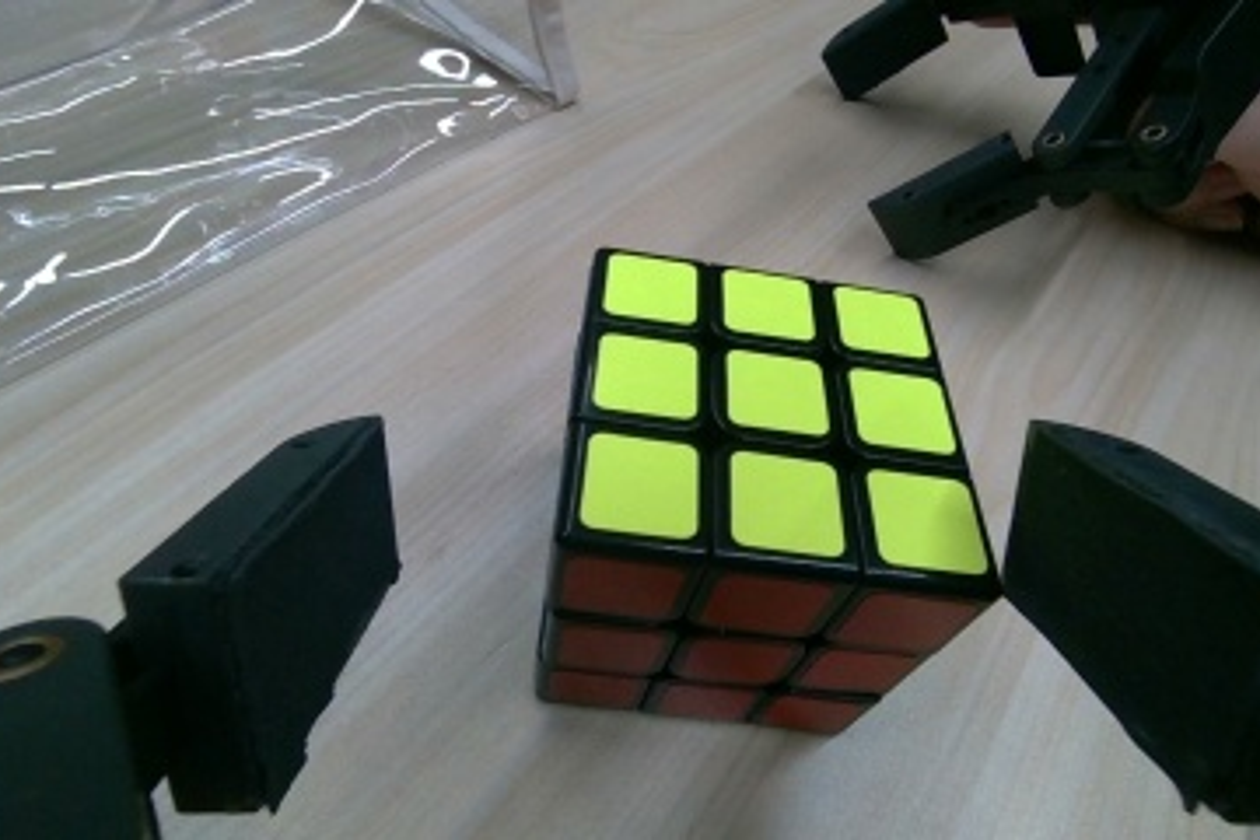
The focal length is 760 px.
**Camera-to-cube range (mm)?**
87 mm

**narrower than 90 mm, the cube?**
yes

